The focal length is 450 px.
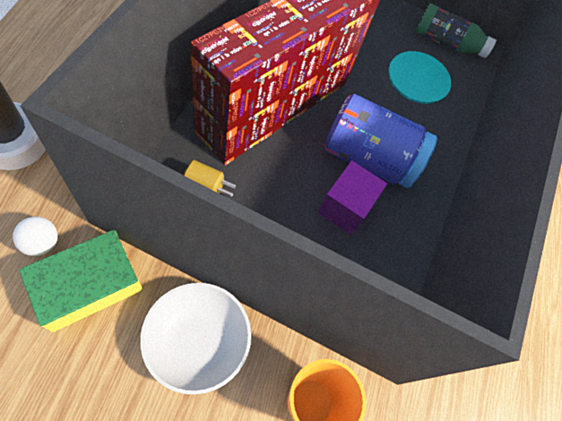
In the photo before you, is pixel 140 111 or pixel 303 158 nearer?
pixel 140 111

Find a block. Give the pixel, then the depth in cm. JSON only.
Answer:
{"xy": [351, 197], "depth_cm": 53.6}

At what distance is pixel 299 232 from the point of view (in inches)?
22.21

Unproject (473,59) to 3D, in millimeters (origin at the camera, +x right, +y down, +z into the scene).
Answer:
(314, -246, 741)

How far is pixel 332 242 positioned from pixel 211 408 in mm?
236

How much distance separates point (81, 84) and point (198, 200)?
151 millimetres

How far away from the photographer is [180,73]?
0.55 metres

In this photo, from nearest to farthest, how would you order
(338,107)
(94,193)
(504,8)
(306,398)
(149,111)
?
(94,193), (306,398), (149,111), (338,107), (504,8)

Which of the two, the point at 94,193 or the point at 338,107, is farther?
the point at 338,107

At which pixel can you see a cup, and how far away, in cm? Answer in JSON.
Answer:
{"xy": [327, 396], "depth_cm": 48.6}

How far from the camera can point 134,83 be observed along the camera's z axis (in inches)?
18.04

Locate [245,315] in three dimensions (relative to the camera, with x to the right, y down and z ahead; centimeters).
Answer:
(-3.8, 11.2, 48.1)

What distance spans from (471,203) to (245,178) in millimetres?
277

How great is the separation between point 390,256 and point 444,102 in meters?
0.28

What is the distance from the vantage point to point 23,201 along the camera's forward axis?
0.53 meters

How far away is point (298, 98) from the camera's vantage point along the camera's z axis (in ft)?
1.94

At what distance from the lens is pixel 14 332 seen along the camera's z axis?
471mm

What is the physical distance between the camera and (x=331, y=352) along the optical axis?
0.51 metres

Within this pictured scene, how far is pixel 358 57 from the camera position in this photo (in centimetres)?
70.5

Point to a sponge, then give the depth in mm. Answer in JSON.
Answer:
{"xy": [79, 281], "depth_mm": 464}

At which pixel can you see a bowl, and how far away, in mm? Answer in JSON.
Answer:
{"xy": [195, 339], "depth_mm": 491}
